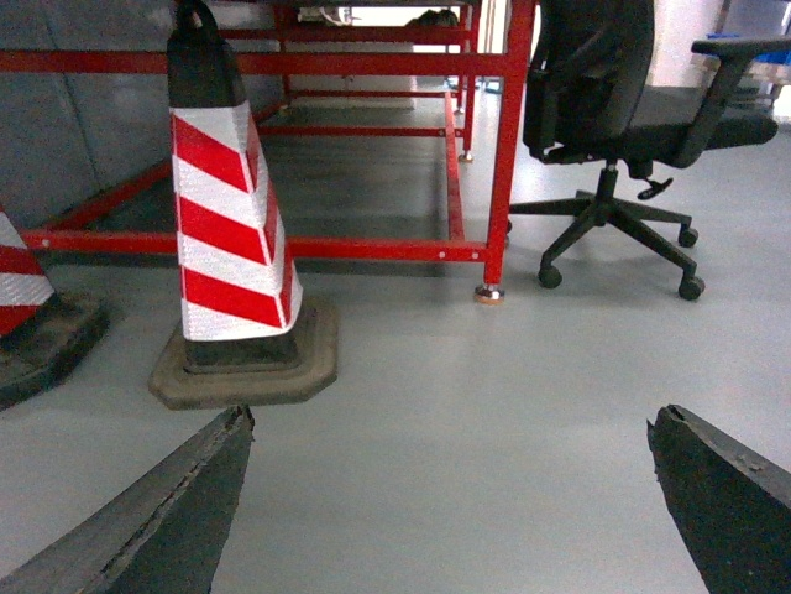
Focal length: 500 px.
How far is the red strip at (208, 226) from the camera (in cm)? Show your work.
True span ≈ 15.2 cm
Edge pixels: (179, 213), (262, 250)
Span in the image = sqrt((262 - 179)^2 + (250 - 213)^2) = 91 px
Distance = focal length * true span / span in the image = 500 * 15.2 / 91 = 83.5 cm
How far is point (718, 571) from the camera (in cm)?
8.1
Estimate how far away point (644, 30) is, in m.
1.02
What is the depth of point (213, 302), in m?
0.92
